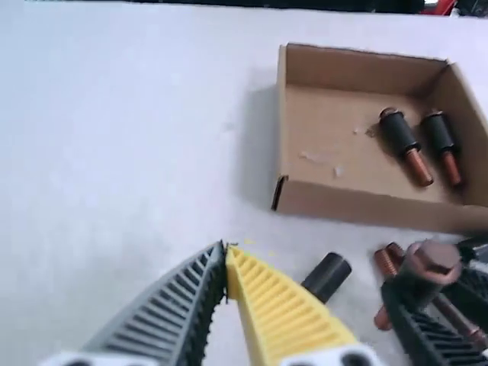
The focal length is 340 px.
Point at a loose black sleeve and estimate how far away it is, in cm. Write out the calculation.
Position in the image: (327, 277)
Endpoints: (316, 266), (339, 285)
Apparent span = sqrt((339 - 316)^2 + (285 - 266)^2) = 30 px
True span: about 1.7 cm
Distance from the camera = focal length * true span / apparent span = 340 * 1.7 / 30 = 19.3 cm
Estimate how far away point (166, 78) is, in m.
0.35
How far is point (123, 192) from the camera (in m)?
0.26
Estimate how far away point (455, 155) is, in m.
0.28
